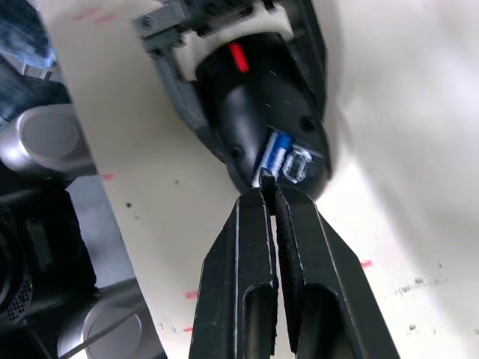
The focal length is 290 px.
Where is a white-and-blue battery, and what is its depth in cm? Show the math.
Position in the image: (280, 142)
Opposite edges: (263, 158), (282, 165)
Apparent size = sqrt((282 - 263)**2 + (165 - 158)**2) = 20 px
Actual size ~ 1.1 cm
Distance from the camera = focal length * actual size / apparent size = 290 * 1.1 / 20 = 15.9 cm
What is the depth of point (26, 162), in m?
0.333
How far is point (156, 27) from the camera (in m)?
0.131
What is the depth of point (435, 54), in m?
0.163
